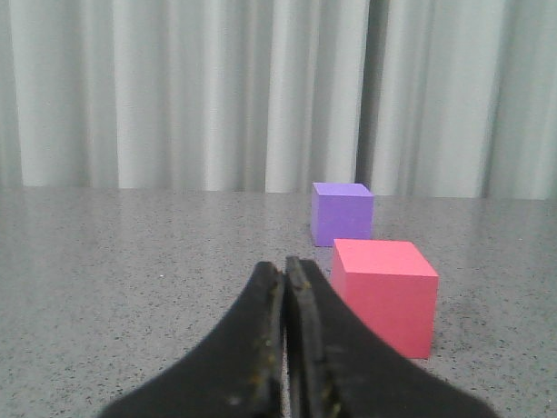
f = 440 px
### camera to the surface at <484, 344> distance pls
(1) 6.2 inches
(2) 12.5 inches
2

### distance from the surface at <285, 28> to the surface at <358, 8>?
(1) 4.4 inches
(2) 2.8 inches
1

### What's the depth of the surface at <358, 8> in this frame?
(1) 12.1 inches
(2) 25.1 inches
2

### For this image, determine the depth of the surface at <218, 152>.
(1) 27.1 inches
(2) 6.3 inches
(3) 13.0 inches
(4) 56.3 inches
1

